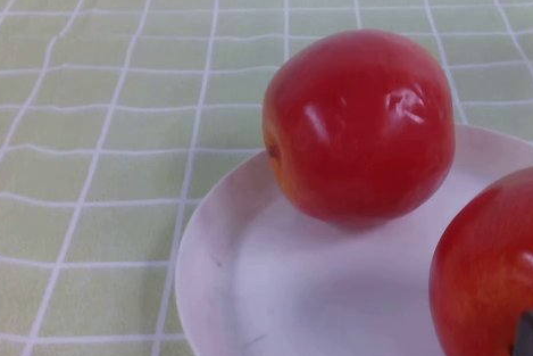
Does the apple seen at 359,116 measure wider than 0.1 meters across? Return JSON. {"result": false}
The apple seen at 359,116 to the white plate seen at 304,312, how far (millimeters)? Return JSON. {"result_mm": 80}
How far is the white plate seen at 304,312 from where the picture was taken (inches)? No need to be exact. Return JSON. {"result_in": 11}
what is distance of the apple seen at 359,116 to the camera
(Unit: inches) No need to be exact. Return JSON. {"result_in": 10}
